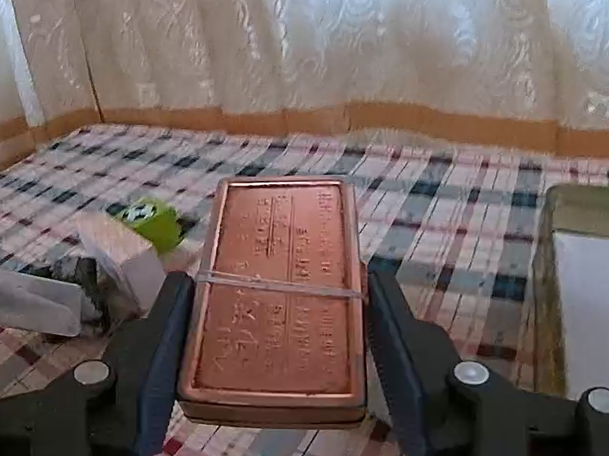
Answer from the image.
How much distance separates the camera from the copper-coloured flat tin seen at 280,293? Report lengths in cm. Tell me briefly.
The copper-coloured flat tin seen at 280,293 has a depth from the camera of 11.1cm.
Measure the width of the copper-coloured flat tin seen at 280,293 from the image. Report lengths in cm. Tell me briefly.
The real width of the copper-coloured flat tin seen at 280,293 is roughly 4.1cm.
